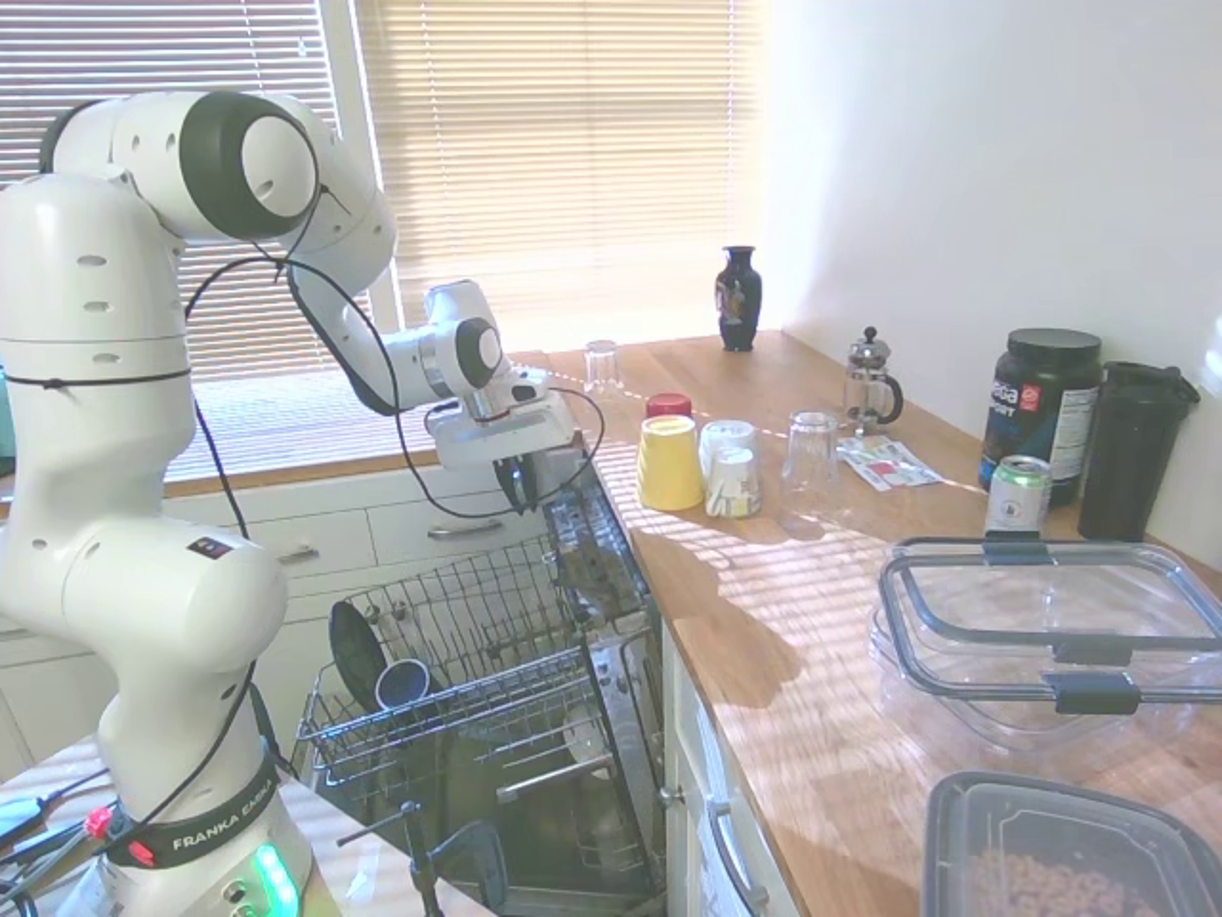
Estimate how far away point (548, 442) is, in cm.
105.1
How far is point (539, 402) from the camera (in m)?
1.016
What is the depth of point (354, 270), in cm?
72.2
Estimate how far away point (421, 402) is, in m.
0.930
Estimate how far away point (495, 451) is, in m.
1.065
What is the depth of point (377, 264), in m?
0.731
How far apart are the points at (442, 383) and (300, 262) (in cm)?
22.8
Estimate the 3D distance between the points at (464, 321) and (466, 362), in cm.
5.4
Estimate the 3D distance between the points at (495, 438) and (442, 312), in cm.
20.8
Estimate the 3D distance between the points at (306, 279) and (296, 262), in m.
0.024
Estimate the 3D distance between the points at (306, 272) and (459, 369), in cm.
21.2
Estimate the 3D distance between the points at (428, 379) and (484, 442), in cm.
18.2
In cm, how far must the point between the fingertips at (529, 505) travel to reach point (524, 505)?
1.4
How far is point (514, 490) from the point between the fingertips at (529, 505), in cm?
3.8
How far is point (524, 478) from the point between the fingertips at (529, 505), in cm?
5.2
